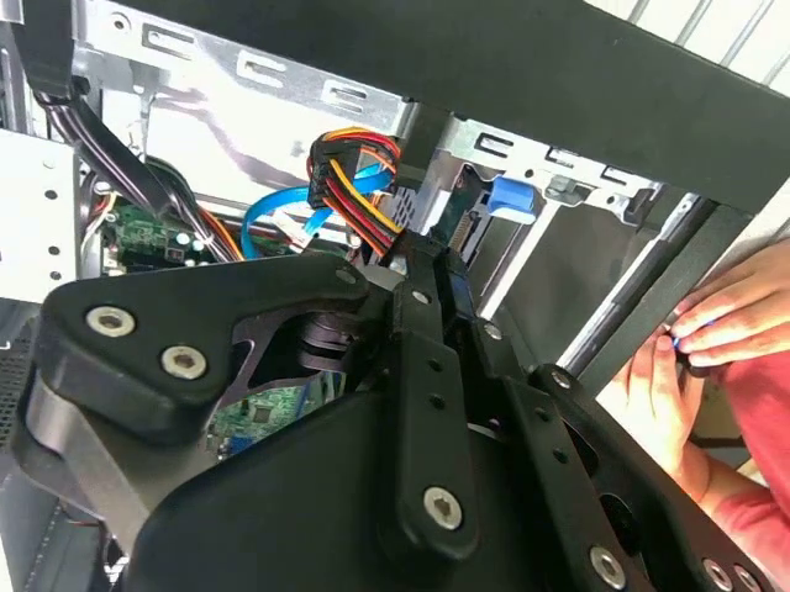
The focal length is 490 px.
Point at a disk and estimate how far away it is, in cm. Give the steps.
Pixel: (509, 199)
Edges: (508, 218), (519, 181)
Span in the image = sqrt((519 - 508)^2 + (218 - 181)^2) = 39 px
Actual span ≈ 1.4 cm
Depth = focal length * actual span / span in the image = 490 * 1.4 / 39 = 17.6 cm
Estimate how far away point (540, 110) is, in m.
0.14
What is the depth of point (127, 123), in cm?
23.1
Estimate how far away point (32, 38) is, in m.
0.11
